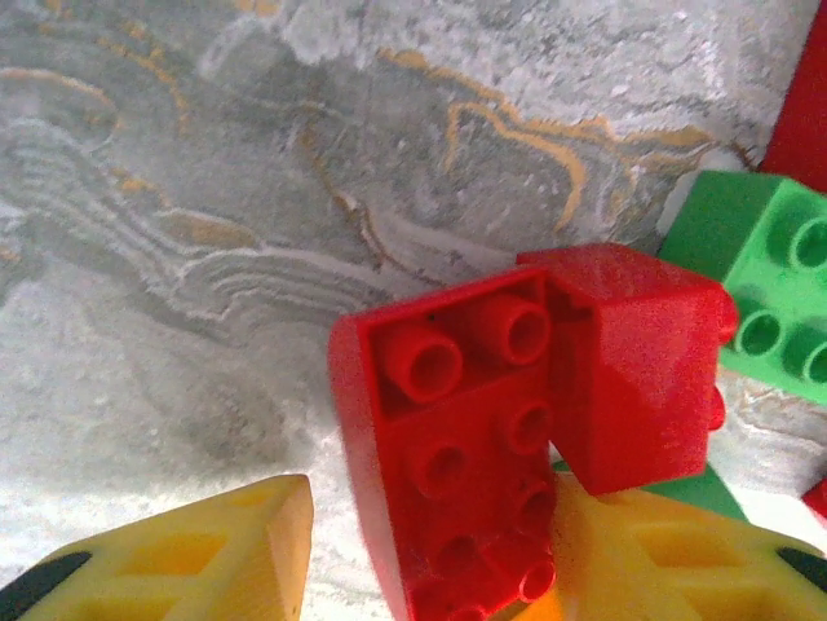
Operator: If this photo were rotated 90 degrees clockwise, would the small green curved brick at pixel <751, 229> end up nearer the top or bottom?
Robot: bottom
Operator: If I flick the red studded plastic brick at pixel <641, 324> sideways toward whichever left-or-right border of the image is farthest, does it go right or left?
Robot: left
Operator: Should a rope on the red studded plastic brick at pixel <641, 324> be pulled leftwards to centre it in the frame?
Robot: yes
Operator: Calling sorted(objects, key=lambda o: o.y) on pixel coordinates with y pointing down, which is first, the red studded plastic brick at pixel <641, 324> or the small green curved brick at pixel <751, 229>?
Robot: the small green curved brick
